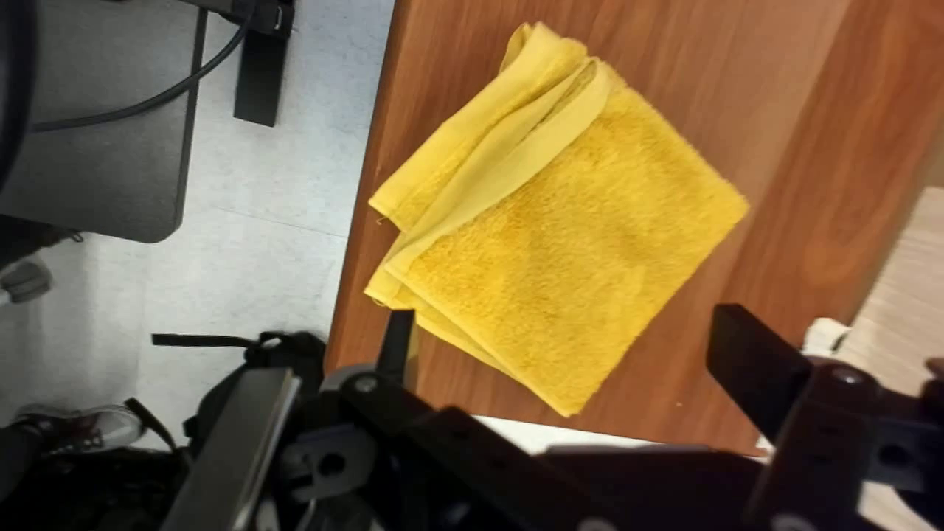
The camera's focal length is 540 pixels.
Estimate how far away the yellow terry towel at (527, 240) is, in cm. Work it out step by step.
Actual size ≈ 16.7 cm
Edges: (445, 339), (645, 102)
Size in the image = √((645 - 445)² + (339 - 102)²) = 310 px
Depth = focal length · actual size / size in the image = 540 · 16.7 / 310 = 29.1 cm
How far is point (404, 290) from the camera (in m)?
0.30
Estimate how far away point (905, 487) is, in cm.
11.4
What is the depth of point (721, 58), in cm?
29.4
